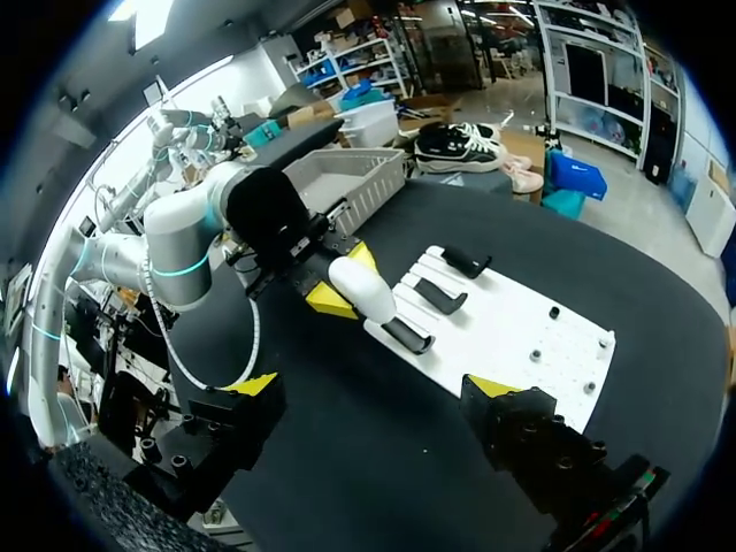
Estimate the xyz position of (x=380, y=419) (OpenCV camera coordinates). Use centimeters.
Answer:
(0.8, 14.5, 24.3)

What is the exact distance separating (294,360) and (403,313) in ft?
0.544

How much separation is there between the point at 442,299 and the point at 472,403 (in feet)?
0.611

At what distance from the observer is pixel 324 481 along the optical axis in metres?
0.213

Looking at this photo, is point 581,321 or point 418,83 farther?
point 418,83

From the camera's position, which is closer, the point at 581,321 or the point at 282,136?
the point at 581,321

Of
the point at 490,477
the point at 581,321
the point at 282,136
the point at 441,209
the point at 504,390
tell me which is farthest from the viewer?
the point at 282,136

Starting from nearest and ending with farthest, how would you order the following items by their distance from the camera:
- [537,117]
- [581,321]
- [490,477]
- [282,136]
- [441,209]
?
[490,477] → [581,321] → [441,209] → [282,136] → [537,117]

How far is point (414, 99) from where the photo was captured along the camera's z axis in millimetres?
2139

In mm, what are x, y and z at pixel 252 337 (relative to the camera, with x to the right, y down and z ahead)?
(-208, 84, 376)

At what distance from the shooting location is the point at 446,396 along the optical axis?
234 millimetres

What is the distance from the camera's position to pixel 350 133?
148.1 cm

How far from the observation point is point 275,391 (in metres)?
0.097

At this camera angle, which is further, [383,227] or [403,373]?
[383,227]

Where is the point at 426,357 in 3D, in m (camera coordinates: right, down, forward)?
(0.060, 0.077, 0.261)

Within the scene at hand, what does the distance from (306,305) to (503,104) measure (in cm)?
404.8

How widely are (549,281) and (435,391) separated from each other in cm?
20.8

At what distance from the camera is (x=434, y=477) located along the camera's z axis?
0.186 meters

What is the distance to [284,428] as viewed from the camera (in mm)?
266

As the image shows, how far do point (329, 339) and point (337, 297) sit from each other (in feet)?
0.547

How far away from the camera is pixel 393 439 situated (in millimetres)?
224

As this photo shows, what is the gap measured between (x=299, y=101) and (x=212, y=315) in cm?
399.7

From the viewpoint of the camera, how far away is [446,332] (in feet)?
0.882
